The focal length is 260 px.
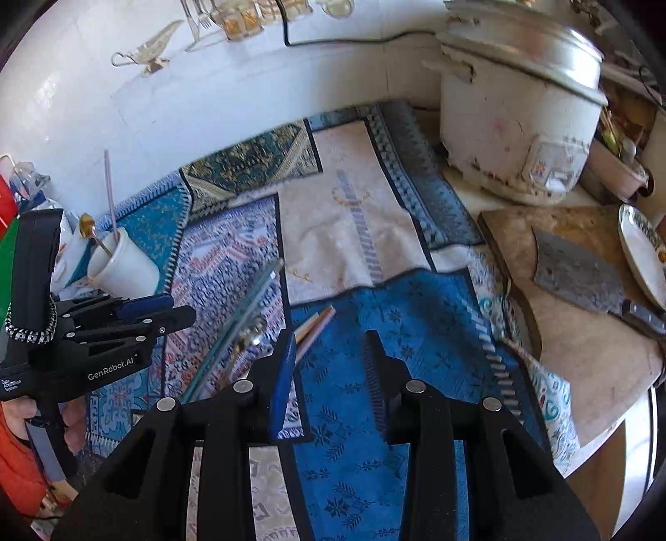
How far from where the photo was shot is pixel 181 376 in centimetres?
24.8

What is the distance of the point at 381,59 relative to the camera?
0.293 metres

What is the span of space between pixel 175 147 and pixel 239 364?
38.3cm

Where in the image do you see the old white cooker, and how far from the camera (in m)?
(516, 125), 0.186 m

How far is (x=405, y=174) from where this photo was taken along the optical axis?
353 mm

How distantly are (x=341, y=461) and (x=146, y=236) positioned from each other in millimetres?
486

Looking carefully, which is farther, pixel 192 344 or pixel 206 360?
pixel 192 344

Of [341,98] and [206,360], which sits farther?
[341,98]

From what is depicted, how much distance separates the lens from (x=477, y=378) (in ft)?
0.627

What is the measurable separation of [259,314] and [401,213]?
20.7 centimetres

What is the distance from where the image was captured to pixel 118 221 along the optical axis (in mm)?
424

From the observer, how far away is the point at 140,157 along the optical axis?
1.133 ft

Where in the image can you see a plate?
[641, 254]

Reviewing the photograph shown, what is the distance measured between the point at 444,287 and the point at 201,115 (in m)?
0.431

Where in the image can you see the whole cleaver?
[583,271]

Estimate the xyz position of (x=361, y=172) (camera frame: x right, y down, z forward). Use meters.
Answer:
(0.055, -0.158, 0.370)

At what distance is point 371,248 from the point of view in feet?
0.956

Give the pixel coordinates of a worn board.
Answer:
(604,366)

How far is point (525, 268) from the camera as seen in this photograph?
21.8 cm

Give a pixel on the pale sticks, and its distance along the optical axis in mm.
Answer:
(319, 321), 255 mm

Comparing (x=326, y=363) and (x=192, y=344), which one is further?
(x=192, y=344)

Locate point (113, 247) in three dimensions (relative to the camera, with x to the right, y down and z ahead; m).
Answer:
(-0.315, -0.041, 0.282)
